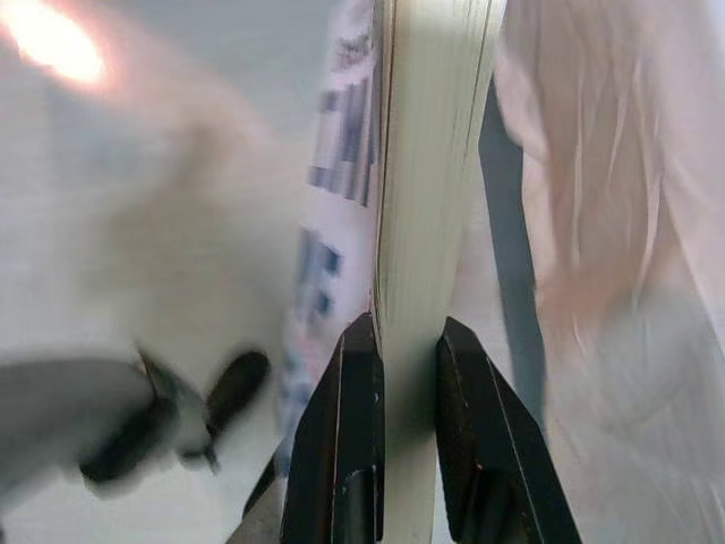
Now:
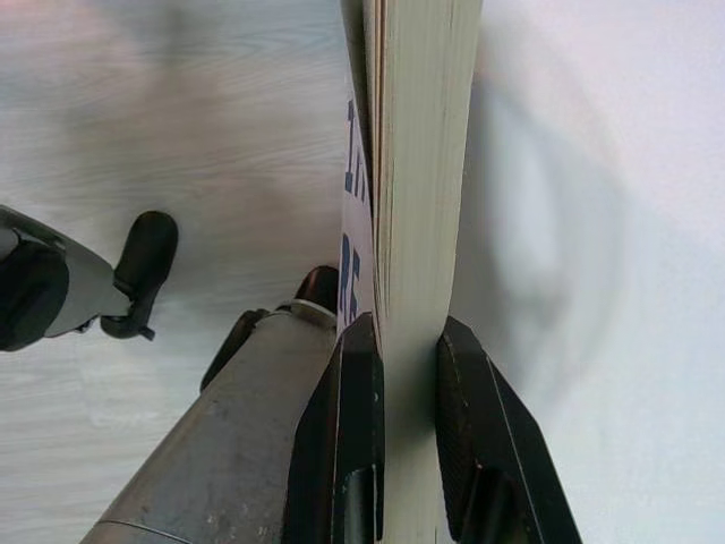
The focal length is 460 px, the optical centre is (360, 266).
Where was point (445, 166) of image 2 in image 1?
moved
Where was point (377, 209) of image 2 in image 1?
moved
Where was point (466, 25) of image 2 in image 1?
moved
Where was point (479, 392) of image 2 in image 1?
on the gripper
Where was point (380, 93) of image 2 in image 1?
moved
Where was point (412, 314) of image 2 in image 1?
moved
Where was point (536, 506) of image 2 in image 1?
on the gripper
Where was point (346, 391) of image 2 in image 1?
on the gripper
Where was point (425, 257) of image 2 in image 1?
moved
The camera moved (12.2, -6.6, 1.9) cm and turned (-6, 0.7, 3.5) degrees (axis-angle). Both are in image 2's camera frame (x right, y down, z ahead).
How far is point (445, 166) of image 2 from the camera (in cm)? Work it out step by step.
Same point in image 1: it moved, so can't triangulate
Estimated depth ≈ 8.3 cm
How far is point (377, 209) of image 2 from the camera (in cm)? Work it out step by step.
Same point in image 1: it moved, so can't triangulate
Estimated depth ≈ 8.5 cm
